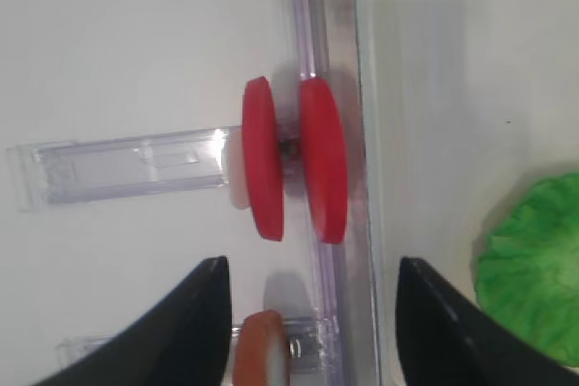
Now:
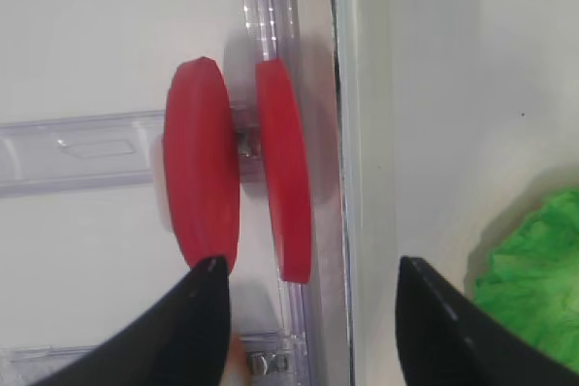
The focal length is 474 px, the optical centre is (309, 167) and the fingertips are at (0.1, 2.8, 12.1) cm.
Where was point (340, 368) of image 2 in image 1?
[366, 349]
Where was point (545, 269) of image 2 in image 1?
[536, 248]
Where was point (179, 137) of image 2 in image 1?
[253, 134]
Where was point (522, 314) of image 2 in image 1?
[520, 290]
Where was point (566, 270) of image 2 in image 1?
[554, 248]
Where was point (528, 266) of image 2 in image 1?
[521, 245]
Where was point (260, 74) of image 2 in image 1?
[305, 87]
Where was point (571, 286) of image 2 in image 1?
[560, 262]
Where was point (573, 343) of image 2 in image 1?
[567, 316]
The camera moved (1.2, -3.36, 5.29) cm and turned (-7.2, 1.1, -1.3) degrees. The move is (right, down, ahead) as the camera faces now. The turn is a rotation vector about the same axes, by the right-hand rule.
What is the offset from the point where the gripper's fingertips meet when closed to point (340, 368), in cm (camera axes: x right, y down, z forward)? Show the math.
In image 1: (366, 349)
Lens distortion: small
Corrected for the turn = (366, 349) rotated by (7.2, -1.1, 1.3) degrees = (351, 284)
Disparity in y = 284 - 368 = -84 px
Pixels from centre = 284 - 167 = 117 px
Depth = (focal length * move down - pixels from centre * move ahead) / disparity = (474 * (-3.36) - 117 * 5.29) / (-84) = (-1592.64 - 618.93) / (-84) = -2211.57 / (-84) = 26.3 cm
Right of the camera ~ 1.7 cm
Down from the camera ~ 11.0 cm
Offset = (right, down, depth) - fingertips = (1.7, 11.0, 26.3) - (0.1, 2.8, 12.1) = (1.6, 8.2, 14.2) cm
Would closing now pinch that exact spot? no
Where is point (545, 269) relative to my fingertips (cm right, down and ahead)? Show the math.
In image 1: (536, 248)
Lens distortion: small
Corrected for the turn = (536, 248) rotated by (7.2, -1.1, 1.3) degrees = (521, 192)
Disparity in y = 192 - 269 = -77 px
Pixels from centre = 192 - 167 = 25 px
Depth = (focal length * move down - pixels from centre * move ahead) / disparity = (474 * (-3.36) - 25 * 5.29) / (-77) = (-1592.64 - 132.25) / (-77) = -1724.89 / (-77) = 22.4 cm
Right of the camera = (x - centre x) * depth / focal length = (545 - 309) * 22.4 / 474 = 11.2 cm
Down from the camera = (y - centre y) * depth / focal length = (269 - 167) * 22.4 / 474 = 4.8 cm
Offset = (right, down, depth) - fingertips = (11.2, 4.8, 22.4) - (0.1, 2.8, 12.1) = (11.1, 2.0, 10.3) cm
Would closing now pinch that exact spot? no
